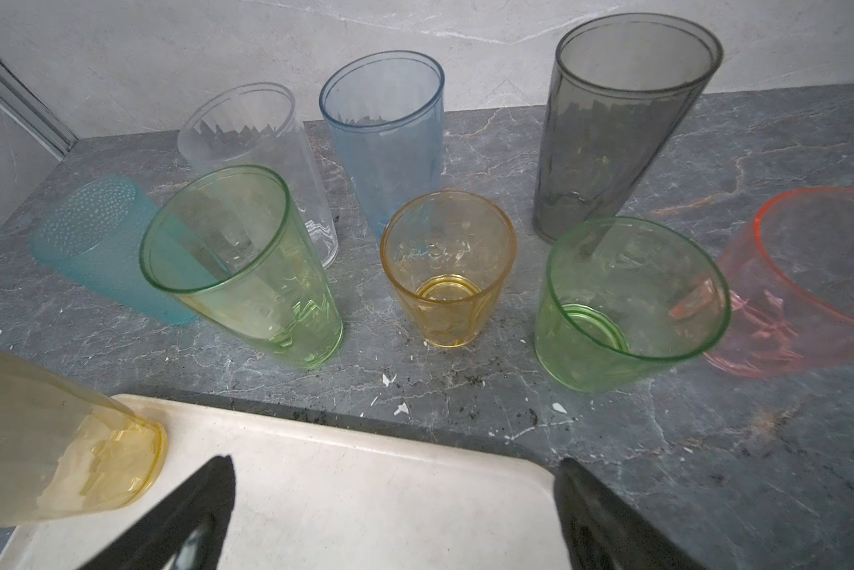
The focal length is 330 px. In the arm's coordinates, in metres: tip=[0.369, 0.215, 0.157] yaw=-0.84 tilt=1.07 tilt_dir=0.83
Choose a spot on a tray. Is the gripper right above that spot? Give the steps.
Tray: at (351, 501)
Spot straight below the gripper: (432, 500)
Error right in the picture ≈ -0.054 m
Error up in the picture ≈ -0.001 m
Picture right, in the arm's axes = (cos(yaw), sin(yaw)) = (cos(-0.84), sin(-0.84)) = (0.667, -0.745)
Picture up, in the arm's axes = (-sin(yaw), cos(yaw)) = (0.745, 0.667)
Move = error right × picture right + error up × picture up = -0.054 × (0.667, -0.745) + (-0.001) × (0.745, 0.667) = (-0.037, 0.040) m
Target = tip + move = (0.369, 0.215) + (-0.037, 0.040) = (0.332, 0.255) m
Length of the move = √((-0.037)² + 0.040²) = 0.054 m
Lined up (within 0.02 m)? 0.054 ≥ 0.02, so no
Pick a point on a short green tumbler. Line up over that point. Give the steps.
Short green tumbler: at (208, 235)
Spot straight below the gripper: (432, 500)
Error right in the picture ≈ -0.124 m
Error up in the picture ≈ 0.125 m
Picture right, in the arm's axes = (cos(yaw), sin(yaw)) = (cos(-0.84), sin(-0.84)) = (0.667, -0.745)
Picture up, in the arm's axes = (-sin(yaw), cos(yaw)) = (0.745, 0.667)
Move = error right × picture right + error up × picture up = -0.124 × (0.667, -0.745) + 0.125 × (0.745, 0.667) = (0.010, 0.176) m
Target = tip + move = (0.369, 0.215) + (0.010, 0.176) = (0.379, 0.391) m
Length of the move = √(0.010² + 0.176²) = 0.176 m
Lined up already (within 0.02 m)? 0.176 ≥ 0.02, so no
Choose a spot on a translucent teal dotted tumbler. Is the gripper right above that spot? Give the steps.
Translucent teal dotted tumbler: at (99, 253)
Spot straight below the gripper: (432, 500)
Error right in the picture ≈ -0.214 m
Error up in the picture ≈ 0.129 m
Picture right, in the arm's axes = (cos(yaw), sin(yaw)) = (cos(-0.84), sin(-0.84)) = (0.667, -0.745)
Picture up, in the arm's axes = (-sin(yaw), cos(yaw)) = (0.745, 0.667)
Move = error right × picture right + error up × picture up = -0.214 × (0.667, -0.745) + 0.129 × (0.745, 0.667) = (-0.047, 0.245) m
Target = tip + move = (0.369, 0.215) + (-0.047, 0.245) = (0.322, 0.460) m
Length of the move = √((-0.047)² + 0.245²) = 0.249 m
Lined up (within 0.02 m)? 0.249 ≥ 0.02, so no
